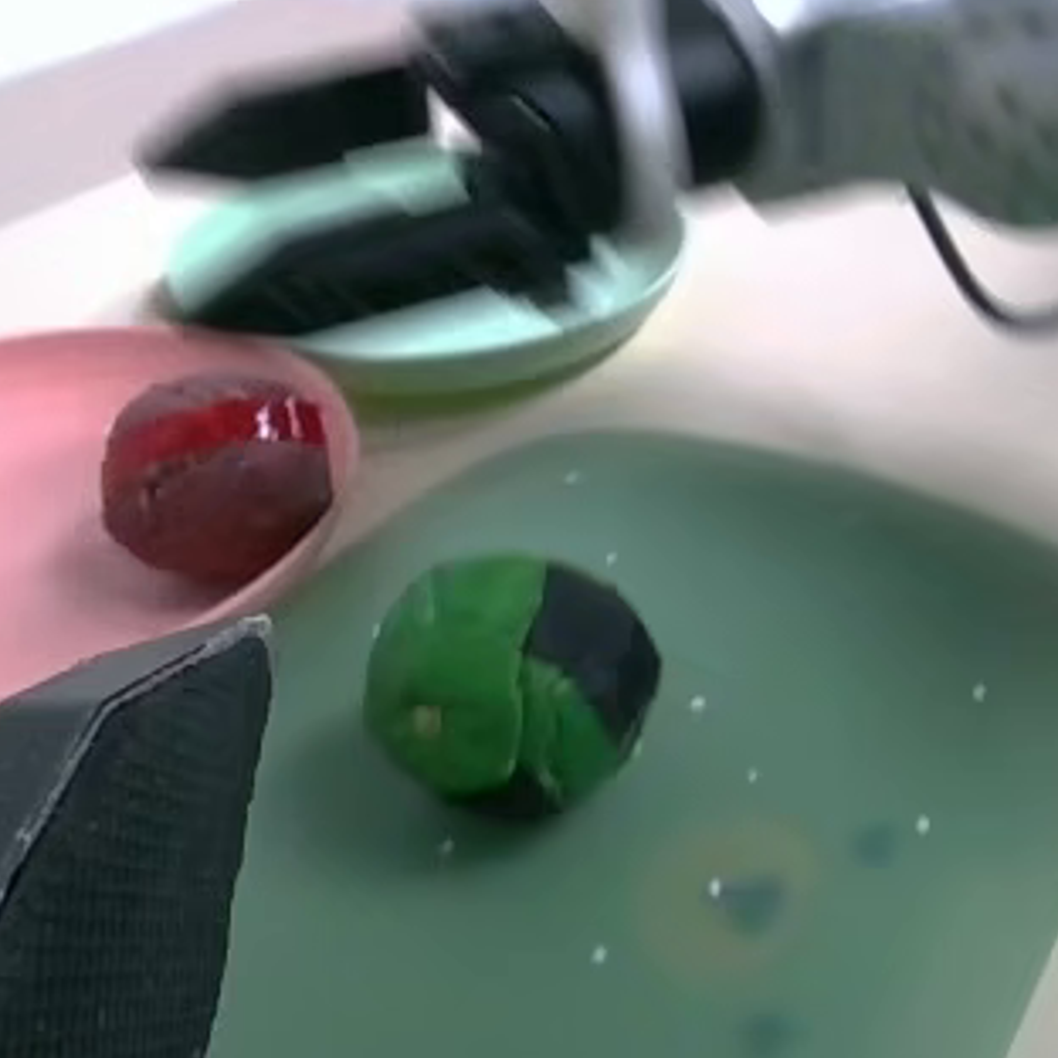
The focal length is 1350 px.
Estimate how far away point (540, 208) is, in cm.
30.0
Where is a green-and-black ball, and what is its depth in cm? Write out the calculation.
Location: (517, 669)
Edges: (378, 640), (642, 728)
Apparent size = sqrt((642 - 378)^2 + (728 - 640)^2) = 278 px
Physical size: about 5.6 cm
Depth = focal length * physical size / apparent size = 1350 * 5.6 / 278 = 27.2 cm
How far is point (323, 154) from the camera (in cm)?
33.9
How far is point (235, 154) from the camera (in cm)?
33.6
